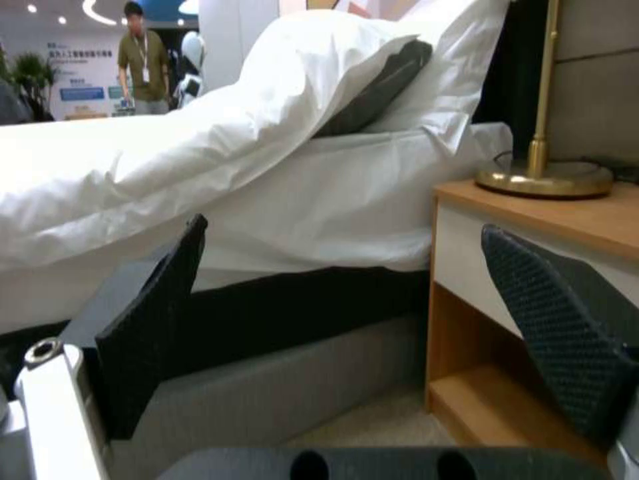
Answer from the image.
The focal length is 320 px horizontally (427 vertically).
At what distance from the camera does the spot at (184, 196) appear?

~50.3 centimetres

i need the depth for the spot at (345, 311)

~68.6 centimetres

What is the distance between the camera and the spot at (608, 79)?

~58.8 centimetres

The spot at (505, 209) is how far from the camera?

~48.4 centimetres

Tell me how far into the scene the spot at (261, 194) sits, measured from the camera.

~56.4 centimetres

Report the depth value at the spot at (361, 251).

~63.7 centimetres

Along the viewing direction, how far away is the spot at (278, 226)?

~58.5 centimetres

